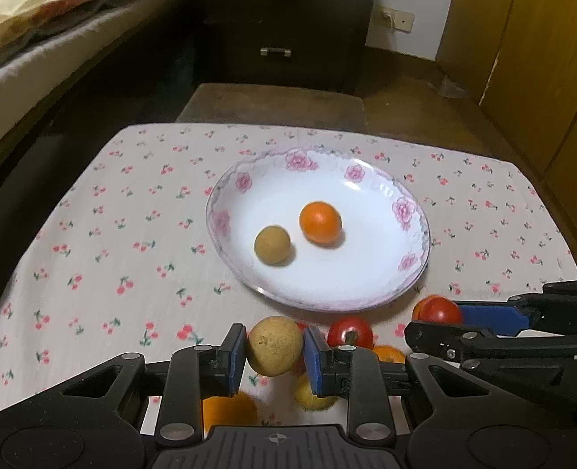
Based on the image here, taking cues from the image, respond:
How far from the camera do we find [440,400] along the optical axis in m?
0.066

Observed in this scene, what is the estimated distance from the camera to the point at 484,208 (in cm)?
34.4

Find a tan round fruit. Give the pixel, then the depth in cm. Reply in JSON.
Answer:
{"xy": [275, 345], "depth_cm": 13.8}

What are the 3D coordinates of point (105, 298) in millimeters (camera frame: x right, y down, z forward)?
(-141, 47, 225)

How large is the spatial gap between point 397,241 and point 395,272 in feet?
0.127

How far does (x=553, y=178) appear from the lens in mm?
675

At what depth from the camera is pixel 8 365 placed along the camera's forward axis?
0.165m

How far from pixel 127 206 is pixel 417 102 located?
3.969 feet

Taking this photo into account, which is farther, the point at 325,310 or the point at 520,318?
the point at 325,310

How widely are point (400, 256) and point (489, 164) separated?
0.870ft

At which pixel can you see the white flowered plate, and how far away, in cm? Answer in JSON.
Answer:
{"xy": [407, 210], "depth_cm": 28.8}

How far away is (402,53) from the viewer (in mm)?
1262

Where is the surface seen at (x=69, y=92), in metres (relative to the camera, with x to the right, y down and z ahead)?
(-0.285, -0.194, 0.340)

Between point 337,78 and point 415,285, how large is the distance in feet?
3.023

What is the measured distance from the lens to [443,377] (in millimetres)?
83

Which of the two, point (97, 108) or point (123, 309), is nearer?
point (123, 309)

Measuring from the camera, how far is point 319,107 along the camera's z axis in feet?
1.594

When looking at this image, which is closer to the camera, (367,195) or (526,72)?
(367,195)

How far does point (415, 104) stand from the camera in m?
1.155
